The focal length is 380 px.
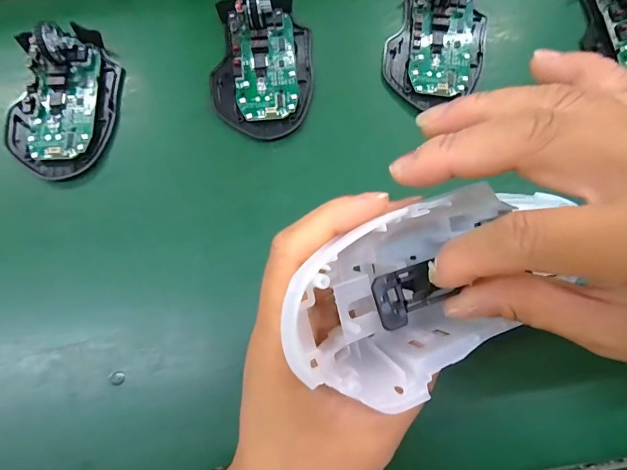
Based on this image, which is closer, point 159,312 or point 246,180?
point 159,312

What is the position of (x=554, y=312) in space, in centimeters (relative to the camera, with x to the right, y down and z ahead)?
(8.2, 2.6, 12.3)

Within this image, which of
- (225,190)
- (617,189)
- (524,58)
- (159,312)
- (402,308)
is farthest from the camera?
(524,58)

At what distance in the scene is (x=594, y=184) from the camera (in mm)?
103

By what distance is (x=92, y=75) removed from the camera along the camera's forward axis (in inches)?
11.39

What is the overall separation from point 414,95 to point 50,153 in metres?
0.258

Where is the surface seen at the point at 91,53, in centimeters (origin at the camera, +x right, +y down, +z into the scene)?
(-16.2, -13.2, 29.2)

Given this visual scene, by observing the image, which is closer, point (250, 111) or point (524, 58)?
point (250, 111)

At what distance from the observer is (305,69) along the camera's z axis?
292mm

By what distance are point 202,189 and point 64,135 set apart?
0.099 meters

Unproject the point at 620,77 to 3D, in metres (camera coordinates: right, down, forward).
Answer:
(0.100, -0.051, 0.122)

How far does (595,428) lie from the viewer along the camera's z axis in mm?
242

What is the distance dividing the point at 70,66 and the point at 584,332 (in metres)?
0.348

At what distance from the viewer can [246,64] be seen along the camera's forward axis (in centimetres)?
28.5

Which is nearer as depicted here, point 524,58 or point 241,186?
point 241,186

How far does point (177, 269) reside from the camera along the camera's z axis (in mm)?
256

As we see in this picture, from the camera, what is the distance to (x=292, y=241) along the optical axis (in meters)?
0.129

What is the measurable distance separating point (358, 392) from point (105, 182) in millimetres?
238

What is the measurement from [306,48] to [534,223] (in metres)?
0.250

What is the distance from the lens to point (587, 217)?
0.313 feet

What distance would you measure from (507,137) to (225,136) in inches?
8.55

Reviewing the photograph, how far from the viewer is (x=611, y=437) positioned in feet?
0.784

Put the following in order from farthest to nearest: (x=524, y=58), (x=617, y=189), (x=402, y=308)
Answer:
(x=524, y=58), (x=402, y=308), (x=617, y=189)
